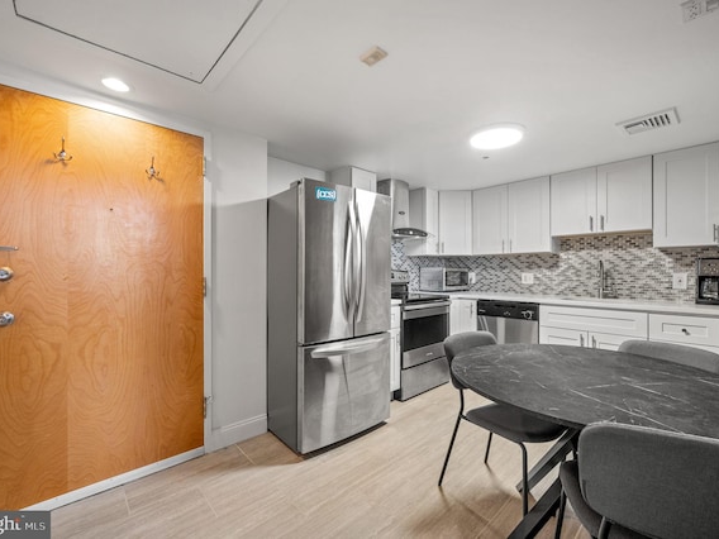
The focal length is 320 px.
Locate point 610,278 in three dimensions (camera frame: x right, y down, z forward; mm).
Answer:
(2726, 104, 3369)

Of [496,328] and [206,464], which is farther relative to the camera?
[496,328]

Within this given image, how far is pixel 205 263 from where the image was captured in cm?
228

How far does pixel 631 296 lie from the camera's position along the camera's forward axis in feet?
10.7

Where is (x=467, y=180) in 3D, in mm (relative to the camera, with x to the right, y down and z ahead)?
(1306, -1069, 3787)

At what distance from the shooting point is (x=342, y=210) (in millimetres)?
2306

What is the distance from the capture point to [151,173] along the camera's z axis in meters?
2.08

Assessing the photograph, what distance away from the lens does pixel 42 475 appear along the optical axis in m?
1.73

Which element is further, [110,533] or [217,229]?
[217,229]

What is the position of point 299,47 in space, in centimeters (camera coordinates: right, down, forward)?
(-28, -105, 152)

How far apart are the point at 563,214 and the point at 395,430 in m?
2.87

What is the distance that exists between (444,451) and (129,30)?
290 centimetres

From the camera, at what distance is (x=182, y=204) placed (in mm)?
2199

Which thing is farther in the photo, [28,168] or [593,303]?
[593,303]

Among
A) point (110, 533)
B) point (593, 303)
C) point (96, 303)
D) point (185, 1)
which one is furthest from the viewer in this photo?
point (593, 303)

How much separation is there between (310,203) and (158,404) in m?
1.63

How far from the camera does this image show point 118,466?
194cm

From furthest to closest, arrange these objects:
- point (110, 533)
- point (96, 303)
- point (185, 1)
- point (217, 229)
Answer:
point (217, 229) → point (96, 303) → point (110, 533) → point (185, 1)

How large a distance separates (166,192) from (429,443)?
2.51 metres

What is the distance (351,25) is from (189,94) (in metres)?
1.13

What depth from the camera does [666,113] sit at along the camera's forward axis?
2084 mm

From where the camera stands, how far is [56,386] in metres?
1.77

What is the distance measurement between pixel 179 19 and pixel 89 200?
45.7 inches
